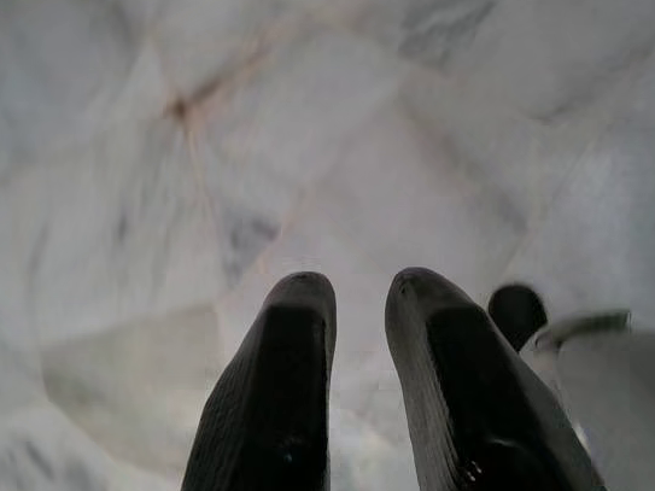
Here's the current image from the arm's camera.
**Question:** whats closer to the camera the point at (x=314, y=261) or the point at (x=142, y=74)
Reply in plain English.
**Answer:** Pretty sure it's the point at (x=314, y=261).

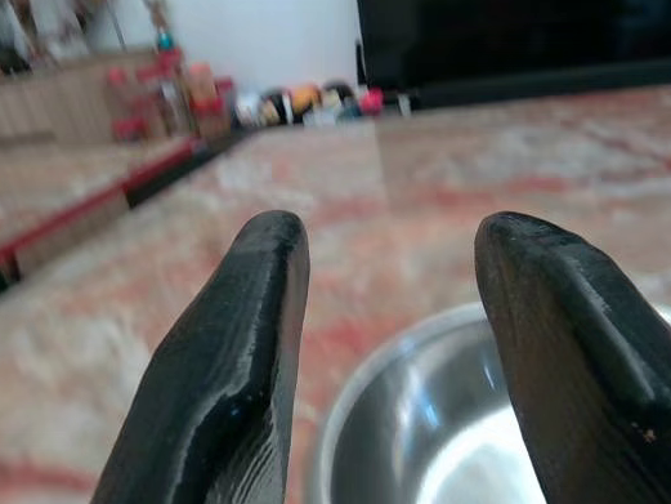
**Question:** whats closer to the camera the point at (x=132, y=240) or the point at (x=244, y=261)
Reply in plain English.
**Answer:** Pretty sure it's the point at (x=244, y=261).

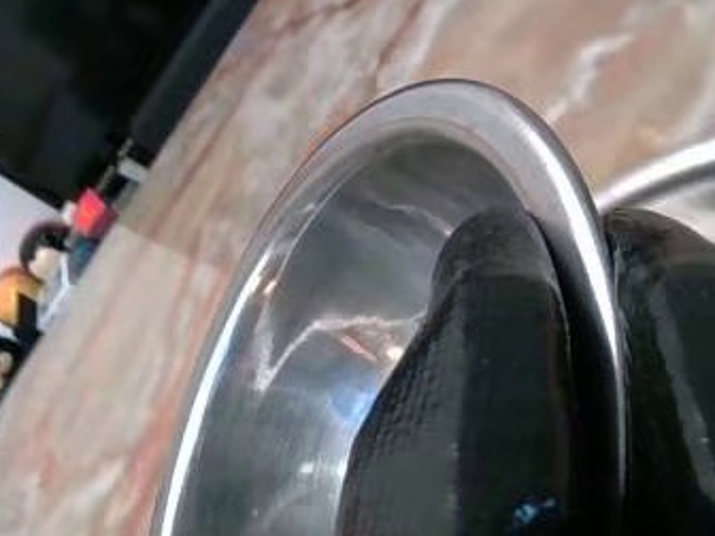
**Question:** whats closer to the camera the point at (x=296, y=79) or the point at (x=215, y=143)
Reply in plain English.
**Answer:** Pretty sure it's the point at (x=296, y=79).

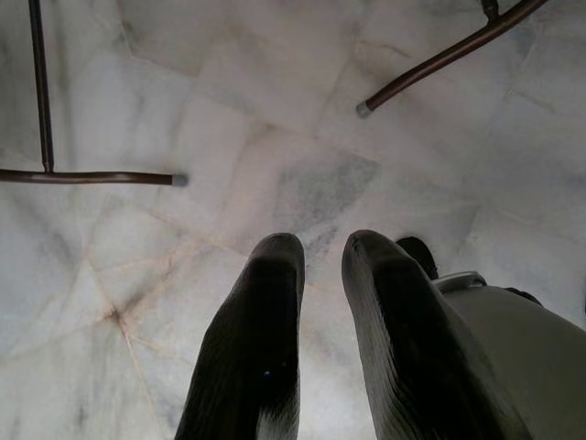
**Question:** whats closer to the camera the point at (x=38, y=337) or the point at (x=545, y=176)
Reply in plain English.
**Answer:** Pretty sure it's the point at (x=545, y=176).

